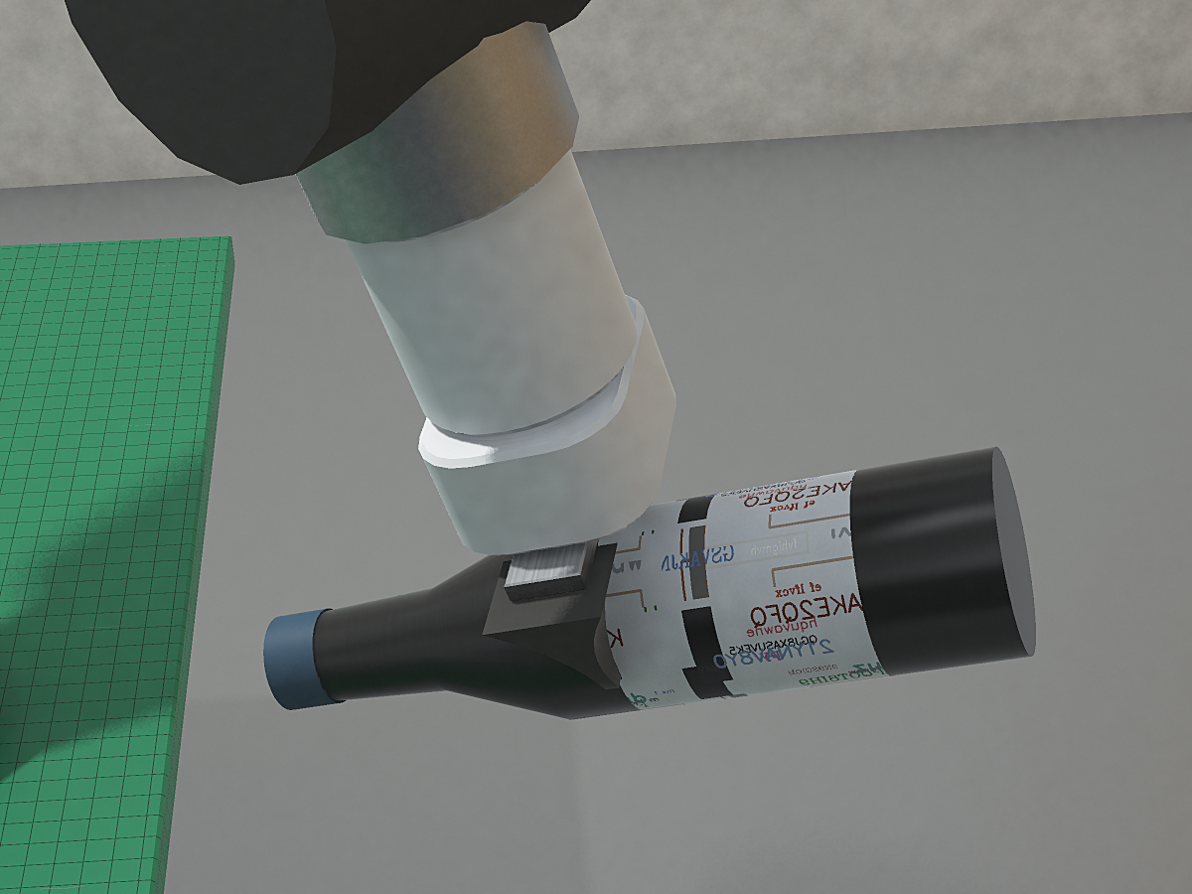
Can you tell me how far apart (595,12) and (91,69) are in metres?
0.759

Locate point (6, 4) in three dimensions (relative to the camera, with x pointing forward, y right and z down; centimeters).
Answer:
(299.7, -85.8, -64.4)

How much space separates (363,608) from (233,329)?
2.281m

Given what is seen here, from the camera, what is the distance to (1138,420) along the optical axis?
2693 millimetres

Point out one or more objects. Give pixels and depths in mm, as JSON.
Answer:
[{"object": "bottle", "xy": [718, 601], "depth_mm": 578}]

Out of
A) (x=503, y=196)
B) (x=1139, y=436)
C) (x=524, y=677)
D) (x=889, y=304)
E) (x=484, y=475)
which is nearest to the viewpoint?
(x=503, y=196)

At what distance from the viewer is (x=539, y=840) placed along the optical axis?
6.958 feet

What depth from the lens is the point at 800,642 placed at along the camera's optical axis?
57.5 centimetres

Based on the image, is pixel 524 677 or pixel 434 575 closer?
pixel 524 677

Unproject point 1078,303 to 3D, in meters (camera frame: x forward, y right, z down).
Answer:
(2.914, 0.682, -0.203)

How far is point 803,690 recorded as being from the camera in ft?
7.529

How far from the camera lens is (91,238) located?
305.7 cm

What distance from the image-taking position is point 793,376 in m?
2.773

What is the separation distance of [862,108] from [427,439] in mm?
2814

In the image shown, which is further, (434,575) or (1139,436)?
(1139,436)

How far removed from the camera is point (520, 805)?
2160mm

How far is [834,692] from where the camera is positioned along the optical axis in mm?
2292

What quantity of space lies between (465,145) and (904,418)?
7.372ft
